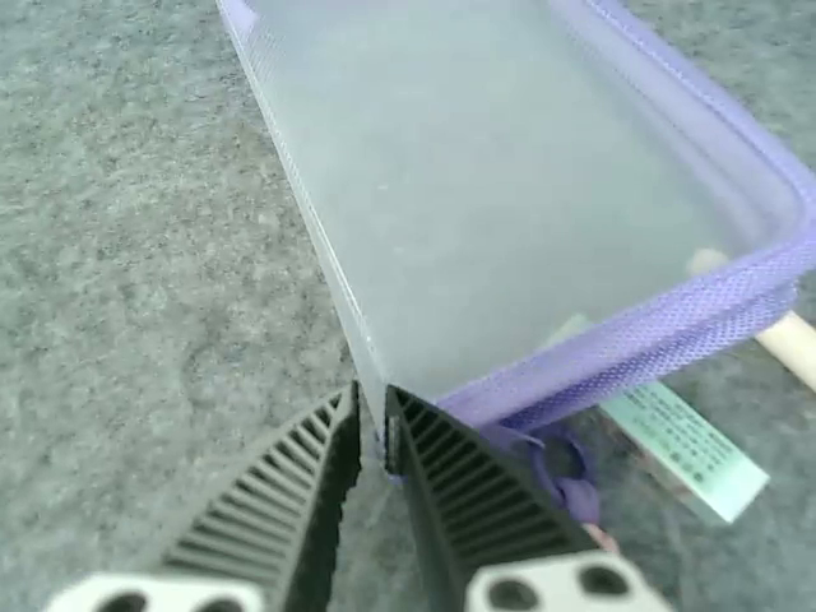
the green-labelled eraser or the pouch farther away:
pouch
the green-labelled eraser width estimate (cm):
2.0
